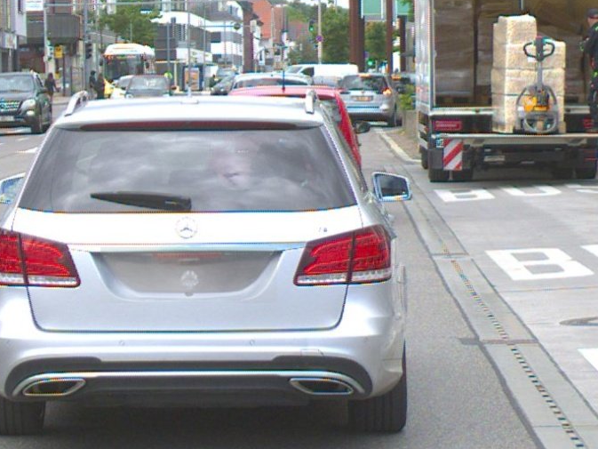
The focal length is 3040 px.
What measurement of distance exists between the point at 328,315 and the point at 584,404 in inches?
117

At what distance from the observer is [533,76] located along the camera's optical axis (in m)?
40.2

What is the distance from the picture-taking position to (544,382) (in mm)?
15415

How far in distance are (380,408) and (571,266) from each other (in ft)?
40.3

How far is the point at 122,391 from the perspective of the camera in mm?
11869

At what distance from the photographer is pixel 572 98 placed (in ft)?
131

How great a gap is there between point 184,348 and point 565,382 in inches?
157

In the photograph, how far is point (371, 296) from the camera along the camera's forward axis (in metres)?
12.0

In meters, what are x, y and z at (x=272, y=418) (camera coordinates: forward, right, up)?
(12.17, -0.11, -0.77)

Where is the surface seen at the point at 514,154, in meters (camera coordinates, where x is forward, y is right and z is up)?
(41.65, 2.94, 0.95)

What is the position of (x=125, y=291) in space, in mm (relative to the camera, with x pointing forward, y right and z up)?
(11928, -680, -259)

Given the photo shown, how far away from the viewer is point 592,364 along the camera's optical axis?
53.7 ft

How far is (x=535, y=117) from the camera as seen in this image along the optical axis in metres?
40.2

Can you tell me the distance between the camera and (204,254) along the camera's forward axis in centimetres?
1191

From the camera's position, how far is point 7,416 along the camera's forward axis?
41.7 ft
